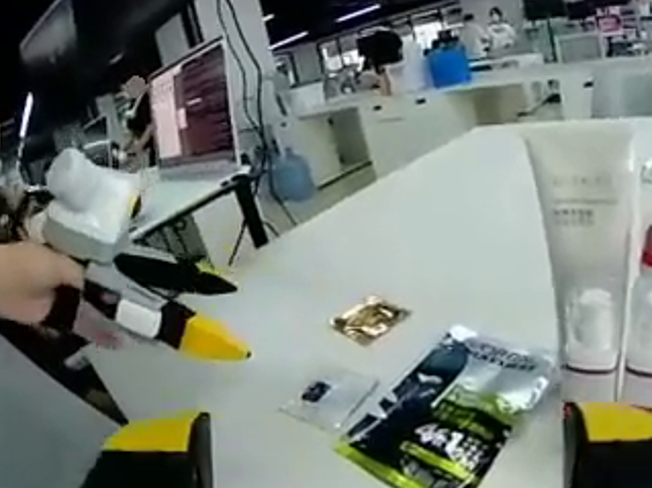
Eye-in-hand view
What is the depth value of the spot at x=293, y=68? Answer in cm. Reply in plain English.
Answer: I'd estimate 531.5 cm.
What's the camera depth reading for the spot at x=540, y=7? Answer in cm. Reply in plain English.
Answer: Roughly 418.0 cm.
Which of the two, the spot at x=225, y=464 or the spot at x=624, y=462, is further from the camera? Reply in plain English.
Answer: I think the spot at x=225, y=464.
